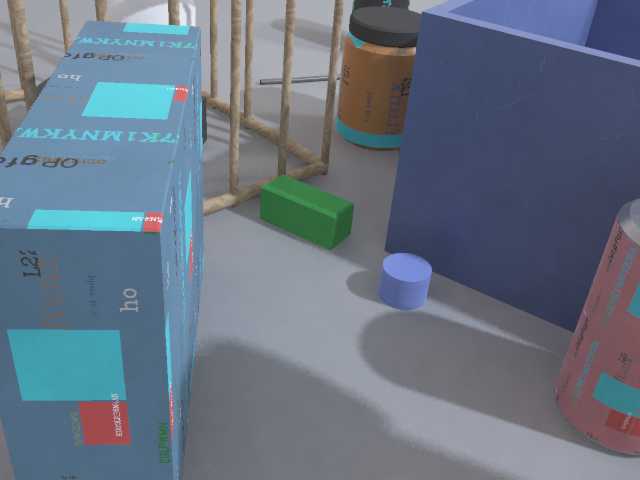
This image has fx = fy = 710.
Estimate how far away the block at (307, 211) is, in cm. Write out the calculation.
True size ≈ 7.0 cm
Endpoints: (261, 193), (350, 229)
Size in the image = √((350 - 261)² + (229 - 193)²) = 96 px
Depth = focal length × true size / size in the image = 710 × 7.0 / 96 = 51.8 cm
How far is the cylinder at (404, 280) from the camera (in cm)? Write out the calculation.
True size ≈ 3.7 cm
Endpoints: (399, 309), (410, 254)
Size in the image = √((410 - 399)² + (309 - 254)²) = 56 px
Depth = focal length × true size / size in the image = 710 × 3.7 / 56 = 46.9 cm
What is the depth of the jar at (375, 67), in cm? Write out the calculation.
True size ≈ 12.4 cm
Endpoints: (363, 147), (385, 7)
Size in the image = √((385 - 363)² + (147 - 7)²) = 142 px
Depth = focal length × true size / size in the image = 710 × 12.4 / 142 = 62.0 cm
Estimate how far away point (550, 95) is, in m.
0.390
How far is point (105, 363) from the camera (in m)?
0.248
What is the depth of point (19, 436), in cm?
26.5
